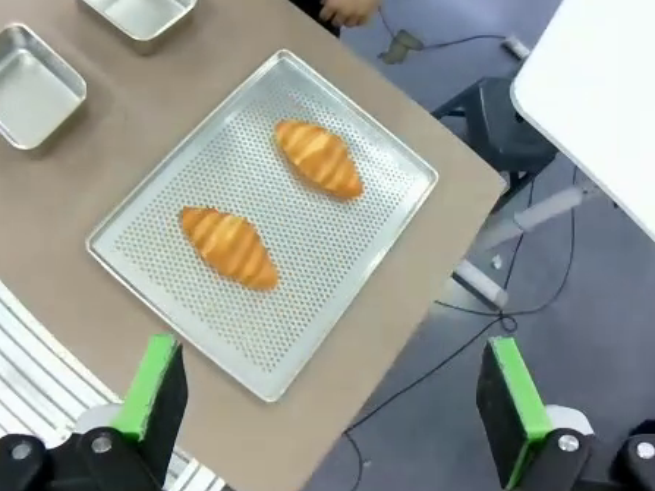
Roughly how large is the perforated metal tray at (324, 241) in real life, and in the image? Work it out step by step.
Real size ≈ 30.9 cm
Opposite edges: (178, 145), (357, 292)
Apparent size = √((357 − 178)² + (292 − 145)²) = 232 px
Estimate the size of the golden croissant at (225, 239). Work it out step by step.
Real size ≈ 14.4 cm
Opposite edges: (192, 206), (273, 288)
Apparent size = √((273 − 192)² + (288 − 206)²) = 115 px
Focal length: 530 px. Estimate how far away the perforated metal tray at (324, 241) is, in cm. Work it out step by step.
Depth = focal length × real size / apparent size = 530 × 30.9 / 232 = 70.6 cm
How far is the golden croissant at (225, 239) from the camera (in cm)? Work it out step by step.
Depth = focal length × real size / apparent size = 530 × 14.4 / 115 = 66.4 cm
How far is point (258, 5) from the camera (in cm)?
79.9
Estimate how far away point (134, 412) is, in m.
0.099
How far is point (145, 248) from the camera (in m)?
0.637
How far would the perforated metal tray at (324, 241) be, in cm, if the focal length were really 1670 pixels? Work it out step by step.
Depth = focal length × real size / apparent size = 1670 × 30.9 / 232 = 222.4 cm
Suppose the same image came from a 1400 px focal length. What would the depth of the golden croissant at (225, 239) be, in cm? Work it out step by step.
Depth = focal length × real size / apparent size = 1400 × 14.4 / 115 = 175.3 cm
